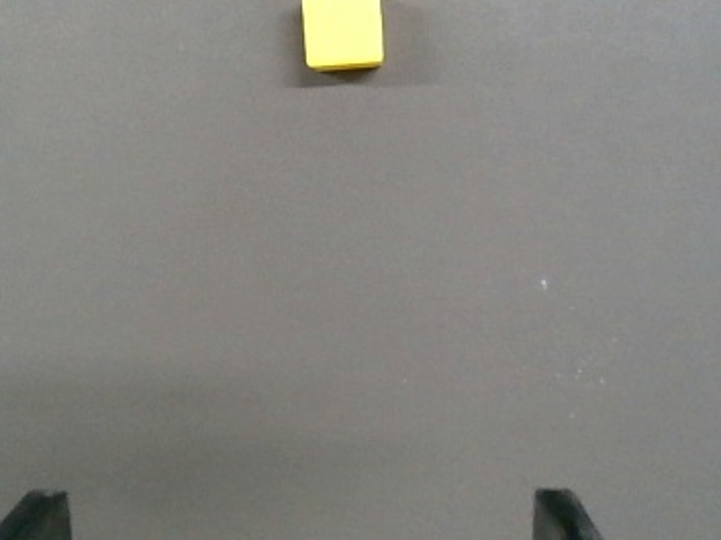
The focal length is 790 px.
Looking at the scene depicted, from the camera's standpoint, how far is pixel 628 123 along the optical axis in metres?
0.558

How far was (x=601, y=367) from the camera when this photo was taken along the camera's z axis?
1.936 ft

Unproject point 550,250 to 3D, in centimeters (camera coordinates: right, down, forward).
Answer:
(13.7, -1.4, 57.5)

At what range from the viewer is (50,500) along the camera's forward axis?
14.3 centimetres

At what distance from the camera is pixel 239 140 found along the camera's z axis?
56.5 centimetres

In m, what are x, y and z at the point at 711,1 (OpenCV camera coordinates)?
(0.242, -0.185, 0.542)

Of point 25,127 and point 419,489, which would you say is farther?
point 419,489

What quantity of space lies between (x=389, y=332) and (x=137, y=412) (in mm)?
202

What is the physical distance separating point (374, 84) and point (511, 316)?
195mm

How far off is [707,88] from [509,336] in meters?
0.223

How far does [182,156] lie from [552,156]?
265mm

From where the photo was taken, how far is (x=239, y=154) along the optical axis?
56.6 centimetres

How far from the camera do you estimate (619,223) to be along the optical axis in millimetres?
571

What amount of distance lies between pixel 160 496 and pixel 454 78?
0.386 meters

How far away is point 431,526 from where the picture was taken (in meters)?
0.615

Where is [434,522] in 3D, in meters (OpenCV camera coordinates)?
(0.056, 0.193, 0.614)

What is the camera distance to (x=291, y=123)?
1.843ft

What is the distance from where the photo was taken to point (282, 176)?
1.866 ft

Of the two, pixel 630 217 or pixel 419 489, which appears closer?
pixel 630 217

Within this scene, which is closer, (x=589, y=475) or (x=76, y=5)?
(x=76, y=5)

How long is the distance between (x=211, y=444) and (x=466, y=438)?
0.636 feet
